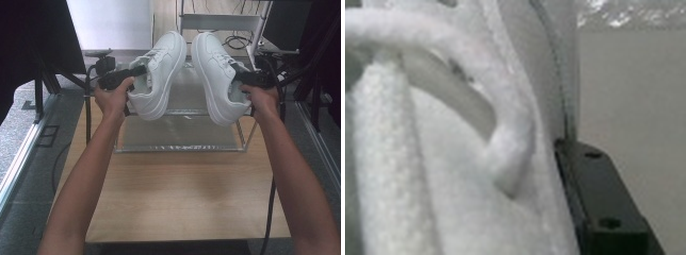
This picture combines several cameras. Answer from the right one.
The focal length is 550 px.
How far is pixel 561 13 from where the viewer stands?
0.430ft

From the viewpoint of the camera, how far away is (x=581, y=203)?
0.092 meters

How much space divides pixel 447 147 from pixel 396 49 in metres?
0.017

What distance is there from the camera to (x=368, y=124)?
0.226ft

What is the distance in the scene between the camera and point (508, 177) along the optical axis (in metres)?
0.071

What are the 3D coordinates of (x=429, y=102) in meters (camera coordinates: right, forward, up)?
(-0.012, 0.074, 0.003)

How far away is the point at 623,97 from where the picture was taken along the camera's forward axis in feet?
0.859

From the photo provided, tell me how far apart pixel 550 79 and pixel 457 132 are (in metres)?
0.050

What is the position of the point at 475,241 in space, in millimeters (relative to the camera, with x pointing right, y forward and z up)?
(-5, 61, -13)

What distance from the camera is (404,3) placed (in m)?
0.084

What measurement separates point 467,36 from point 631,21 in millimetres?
231

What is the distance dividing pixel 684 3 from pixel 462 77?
0.237 m

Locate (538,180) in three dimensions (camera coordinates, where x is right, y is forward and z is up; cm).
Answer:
(0.3, 7.6, -0.7)

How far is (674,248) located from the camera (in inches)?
7.93

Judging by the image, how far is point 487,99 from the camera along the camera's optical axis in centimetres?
7.8

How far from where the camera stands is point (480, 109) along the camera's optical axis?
7.7cm

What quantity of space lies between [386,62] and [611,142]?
0.594 feet

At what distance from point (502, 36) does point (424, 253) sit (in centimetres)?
4.2
